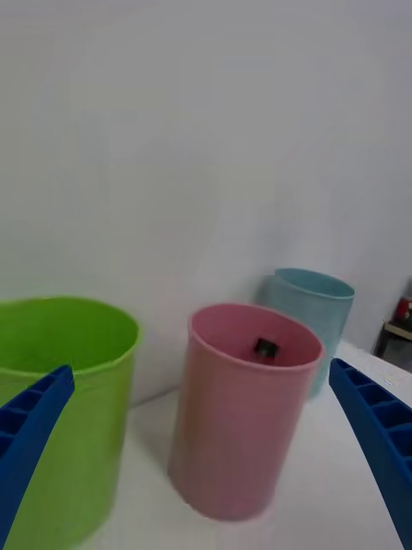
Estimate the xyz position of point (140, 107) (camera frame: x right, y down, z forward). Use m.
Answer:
(-0.080, -0.208, 0.414)

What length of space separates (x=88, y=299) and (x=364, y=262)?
3.049ft

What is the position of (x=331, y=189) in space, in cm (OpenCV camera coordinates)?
(29.8, -20.5, 79.0)

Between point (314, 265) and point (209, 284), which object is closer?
point (209, 284)

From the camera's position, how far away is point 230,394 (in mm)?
355

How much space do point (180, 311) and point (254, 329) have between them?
0.472ft

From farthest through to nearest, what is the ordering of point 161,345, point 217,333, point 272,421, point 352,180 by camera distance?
point 352,180, point 161,345, point 217,333, point 272,421

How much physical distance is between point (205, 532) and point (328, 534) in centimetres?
15.6

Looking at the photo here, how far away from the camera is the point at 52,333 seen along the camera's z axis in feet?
1.368

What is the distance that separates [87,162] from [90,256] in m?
0.115

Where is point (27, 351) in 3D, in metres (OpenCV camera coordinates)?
(-0.213, 0.089, 0.401)

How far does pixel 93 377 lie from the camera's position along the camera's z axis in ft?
0.963

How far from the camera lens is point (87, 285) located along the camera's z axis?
0.444 m

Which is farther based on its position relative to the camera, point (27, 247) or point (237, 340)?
point (237, 340)

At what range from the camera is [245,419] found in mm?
363

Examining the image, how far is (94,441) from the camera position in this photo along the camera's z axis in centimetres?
32.6

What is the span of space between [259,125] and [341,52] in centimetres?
26.9

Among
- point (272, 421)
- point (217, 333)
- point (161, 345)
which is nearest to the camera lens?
point (272, 421)

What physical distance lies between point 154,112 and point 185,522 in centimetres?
50.9

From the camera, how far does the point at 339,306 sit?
0.609 meters

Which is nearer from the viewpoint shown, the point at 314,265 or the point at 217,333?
the point at 217,333

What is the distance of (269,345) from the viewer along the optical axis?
47.6 centimetres

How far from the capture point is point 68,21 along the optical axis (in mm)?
338
